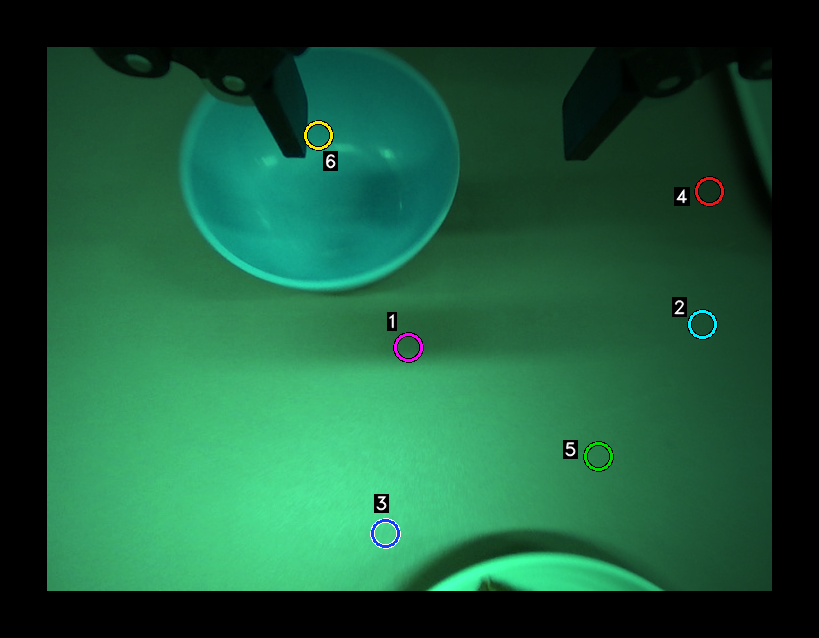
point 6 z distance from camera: 26 cm
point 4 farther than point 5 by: 4 cm
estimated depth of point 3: 22 cm
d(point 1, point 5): 12 cm
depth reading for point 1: 25 cm
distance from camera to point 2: 25 cm
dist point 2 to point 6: 25 cm
